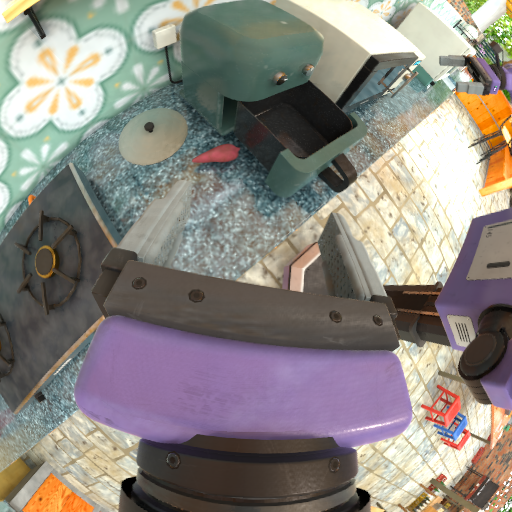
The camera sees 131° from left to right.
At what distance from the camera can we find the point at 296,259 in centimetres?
121.5

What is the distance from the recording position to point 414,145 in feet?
5.835

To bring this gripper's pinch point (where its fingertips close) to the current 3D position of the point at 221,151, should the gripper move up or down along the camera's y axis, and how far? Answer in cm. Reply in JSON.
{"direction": "up", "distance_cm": 22.5}

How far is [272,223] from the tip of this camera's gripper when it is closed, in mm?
408

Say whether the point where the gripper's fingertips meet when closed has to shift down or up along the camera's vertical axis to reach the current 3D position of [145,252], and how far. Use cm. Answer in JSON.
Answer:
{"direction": "down", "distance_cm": 2.8}

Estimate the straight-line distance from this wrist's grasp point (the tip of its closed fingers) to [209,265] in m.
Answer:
0.386

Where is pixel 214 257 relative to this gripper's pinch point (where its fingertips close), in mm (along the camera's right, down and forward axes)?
(-100, 33, 370)

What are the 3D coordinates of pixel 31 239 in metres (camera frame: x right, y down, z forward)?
(-0.540, -0.040, 0.346)

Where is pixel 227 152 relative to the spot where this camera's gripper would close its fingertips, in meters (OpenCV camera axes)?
(-0.072, -0.223, 0.356)

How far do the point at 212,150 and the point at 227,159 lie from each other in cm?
4.4

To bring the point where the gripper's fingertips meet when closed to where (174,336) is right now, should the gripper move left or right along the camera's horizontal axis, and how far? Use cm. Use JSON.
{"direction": "left", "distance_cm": 2.3}

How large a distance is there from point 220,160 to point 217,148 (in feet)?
0.105

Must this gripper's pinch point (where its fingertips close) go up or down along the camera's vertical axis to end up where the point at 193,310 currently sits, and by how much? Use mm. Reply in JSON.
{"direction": "down", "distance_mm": 44}

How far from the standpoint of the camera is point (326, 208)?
147.4 centimetres

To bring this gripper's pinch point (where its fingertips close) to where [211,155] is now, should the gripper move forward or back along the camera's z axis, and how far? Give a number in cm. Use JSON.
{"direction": "forward", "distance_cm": 35.0}

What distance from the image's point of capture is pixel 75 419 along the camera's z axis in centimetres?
98.0

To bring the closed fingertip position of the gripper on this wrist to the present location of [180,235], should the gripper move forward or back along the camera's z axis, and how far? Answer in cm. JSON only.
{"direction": "back", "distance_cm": 2.2}

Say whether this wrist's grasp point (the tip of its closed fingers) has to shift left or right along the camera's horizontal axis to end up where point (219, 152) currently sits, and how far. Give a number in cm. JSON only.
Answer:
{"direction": "left", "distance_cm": 9.1}

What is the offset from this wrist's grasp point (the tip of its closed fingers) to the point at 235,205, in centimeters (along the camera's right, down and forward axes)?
(-5.3, -9.5, 39.2)

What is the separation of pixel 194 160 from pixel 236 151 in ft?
0.352
